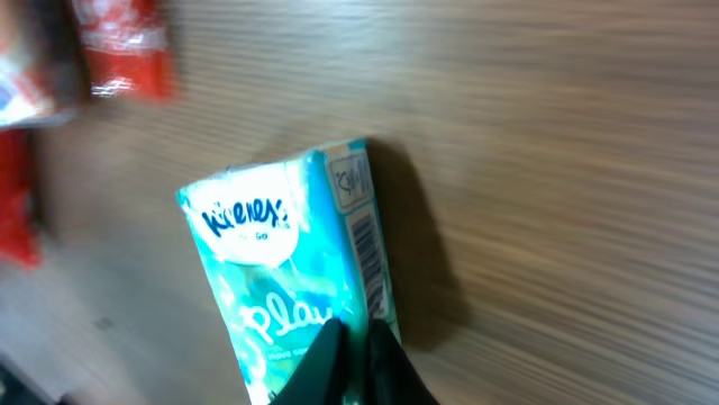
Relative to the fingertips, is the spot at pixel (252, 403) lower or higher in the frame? Lower.
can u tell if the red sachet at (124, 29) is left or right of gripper Left.
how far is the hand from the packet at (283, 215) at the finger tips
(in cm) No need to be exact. 4 cm.
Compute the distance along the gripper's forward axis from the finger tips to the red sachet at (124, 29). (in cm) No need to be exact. 6 cm.
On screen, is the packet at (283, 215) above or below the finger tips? Above.
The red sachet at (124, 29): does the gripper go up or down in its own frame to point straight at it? Up.
